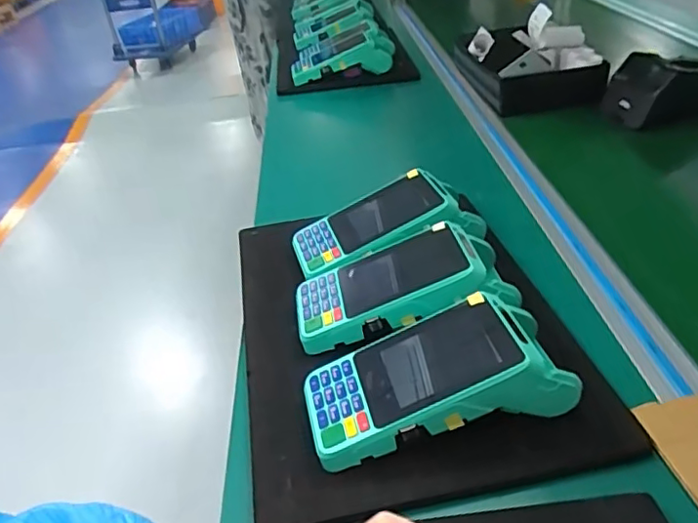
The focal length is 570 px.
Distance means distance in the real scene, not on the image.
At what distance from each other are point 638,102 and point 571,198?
0.527 feet

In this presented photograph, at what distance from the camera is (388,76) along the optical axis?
104.5cm

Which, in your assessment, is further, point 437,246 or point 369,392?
point 437,246

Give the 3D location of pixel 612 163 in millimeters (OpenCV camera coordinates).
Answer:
(379, -141, 823)

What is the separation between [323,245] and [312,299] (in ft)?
0.27

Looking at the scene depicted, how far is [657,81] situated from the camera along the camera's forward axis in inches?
29.98

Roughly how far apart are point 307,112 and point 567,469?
2.789ft

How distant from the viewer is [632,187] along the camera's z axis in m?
0.82

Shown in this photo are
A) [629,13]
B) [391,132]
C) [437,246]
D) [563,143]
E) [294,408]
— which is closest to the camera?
[294,408]

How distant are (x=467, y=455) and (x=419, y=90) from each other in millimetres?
766

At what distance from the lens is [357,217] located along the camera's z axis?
56.3 centimetres

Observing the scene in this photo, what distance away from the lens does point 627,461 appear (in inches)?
14.09

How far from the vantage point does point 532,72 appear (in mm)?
814

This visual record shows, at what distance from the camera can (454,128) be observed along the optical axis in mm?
860

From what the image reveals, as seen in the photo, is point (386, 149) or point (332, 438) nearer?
point (332, 438)

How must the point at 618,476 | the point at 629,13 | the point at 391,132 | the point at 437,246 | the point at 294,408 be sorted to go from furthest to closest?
the point at 629,13
the point at 391,132
the point at 437,246
the point at 294,408
the point at 618,476

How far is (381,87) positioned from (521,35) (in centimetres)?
25.7

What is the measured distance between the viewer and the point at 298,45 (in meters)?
1.25

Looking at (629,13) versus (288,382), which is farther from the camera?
(629,13)

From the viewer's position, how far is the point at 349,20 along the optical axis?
118.7 centimetres

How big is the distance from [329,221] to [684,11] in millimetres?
1399

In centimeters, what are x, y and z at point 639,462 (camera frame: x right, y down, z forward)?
(18.1, 12.5, 35.6)

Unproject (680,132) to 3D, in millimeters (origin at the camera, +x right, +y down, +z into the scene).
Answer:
(448, -175, 772)
